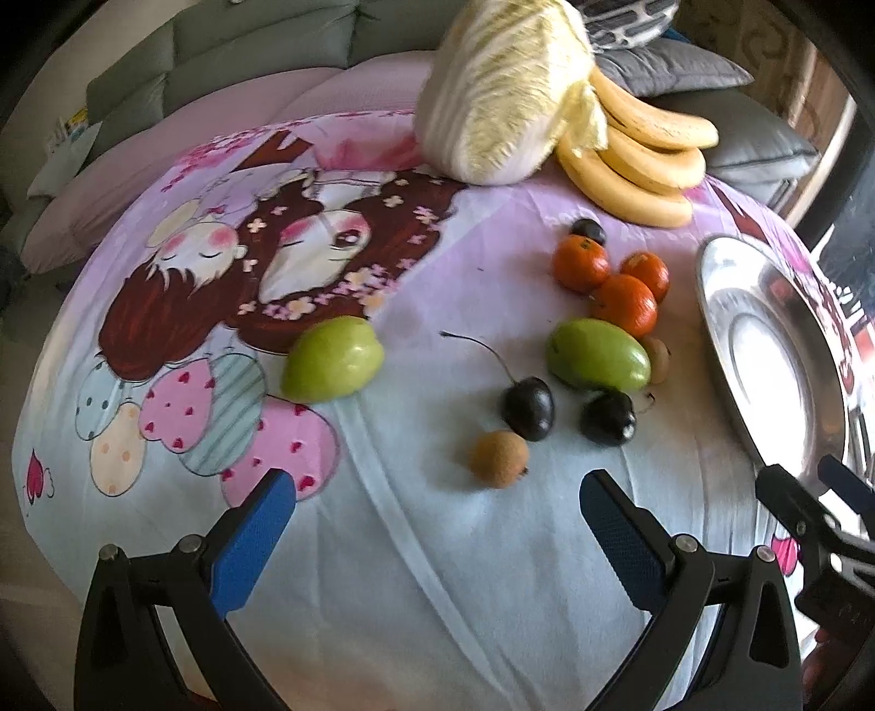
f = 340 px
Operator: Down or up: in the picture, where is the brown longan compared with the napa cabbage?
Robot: Down.
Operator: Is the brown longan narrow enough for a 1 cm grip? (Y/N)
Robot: N.
